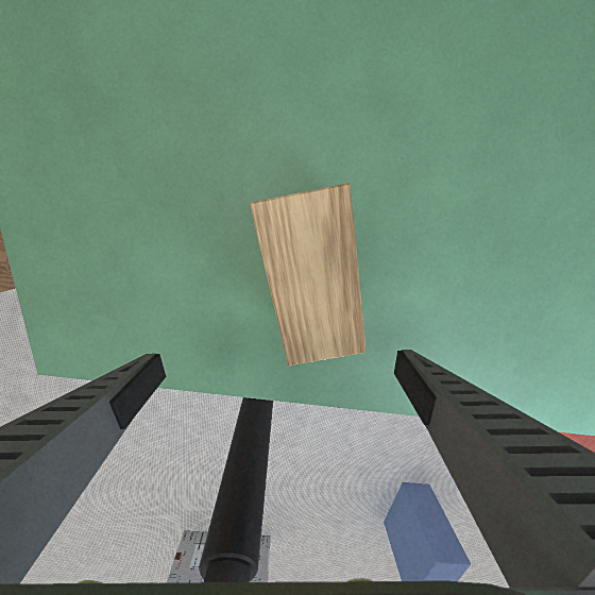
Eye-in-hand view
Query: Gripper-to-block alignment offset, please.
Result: Right by 1.8 cm; up by 3.1 cm
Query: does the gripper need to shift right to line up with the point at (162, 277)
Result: No
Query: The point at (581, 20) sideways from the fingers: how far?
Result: Right by 20.6 cm
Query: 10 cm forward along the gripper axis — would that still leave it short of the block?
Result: No
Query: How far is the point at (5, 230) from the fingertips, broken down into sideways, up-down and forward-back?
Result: Left by 23.8 cm; up by 5.1 cm; forward by 11.1 cm
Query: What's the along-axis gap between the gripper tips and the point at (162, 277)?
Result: Roughly 11.4 cm
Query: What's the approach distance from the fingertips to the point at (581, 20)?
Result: Roughly 12.9 cm
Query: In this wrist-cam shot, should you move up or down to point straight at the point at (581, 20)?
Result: Up
